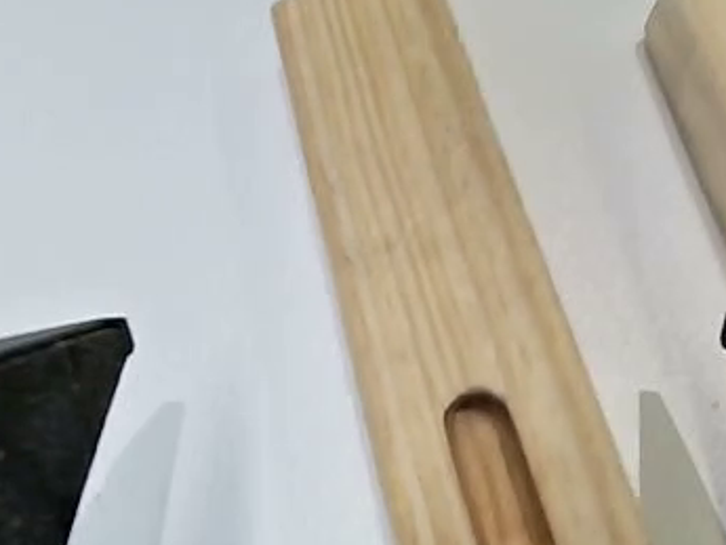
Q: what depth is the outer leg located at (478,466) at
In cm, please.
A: About 10.3 centimeters
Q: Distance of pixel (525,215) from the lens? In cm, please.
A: About 11.9 centimeters
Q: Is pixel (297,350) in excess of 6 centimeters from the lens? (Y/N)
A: Y
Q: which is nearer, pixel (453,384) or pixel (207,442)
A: Pixel (453,384)
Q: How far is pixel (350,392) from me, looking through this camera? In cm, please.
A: About 13.7 centimeters
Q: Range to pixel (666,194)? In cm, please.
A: About 13.8 centimeters
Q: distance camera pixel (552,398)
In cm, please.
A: About 10.3 centimeters
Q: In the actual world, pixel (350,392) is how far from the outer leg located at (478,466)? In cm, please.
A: About 4.1 centimeters
